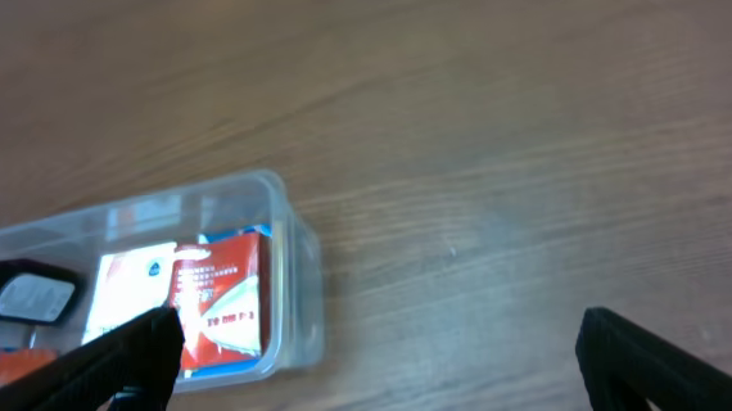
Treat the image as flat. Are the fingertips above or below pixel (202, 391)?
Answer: above
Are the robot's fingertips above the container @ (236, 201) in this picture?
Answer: no
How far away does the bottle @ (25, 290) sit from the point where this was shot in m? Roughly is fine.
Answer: ~0.35m
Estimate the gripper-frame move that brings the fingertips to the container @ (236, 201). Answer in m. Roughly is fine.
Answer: left: 0.11m, down: 0.08m, forward: 0.22m
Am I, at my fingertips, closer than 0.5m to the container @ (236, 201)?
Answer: yes
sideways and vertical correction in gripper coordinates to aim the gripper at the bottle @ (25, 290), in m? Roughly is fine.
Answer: left: 0.30m, down: 0.16m
